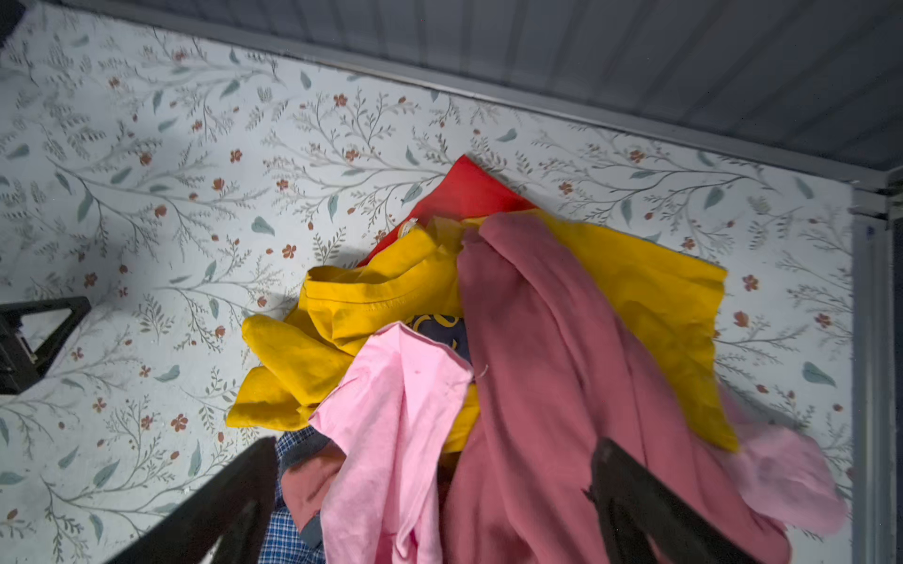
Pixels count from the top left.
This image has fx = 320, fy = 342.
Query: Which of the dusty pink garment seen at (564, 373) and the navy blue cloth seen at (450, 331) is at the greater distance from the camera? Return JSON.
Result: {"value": "navy blue cloth"}
